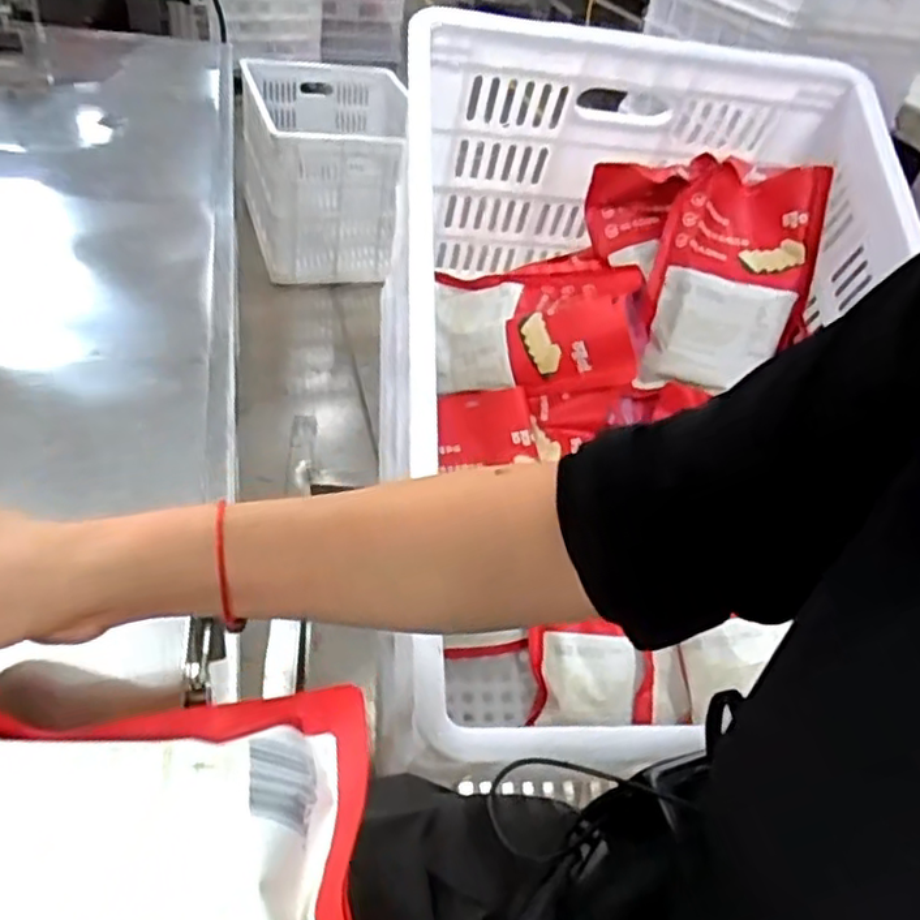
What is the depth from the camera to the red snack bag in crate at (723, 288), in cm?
90.9
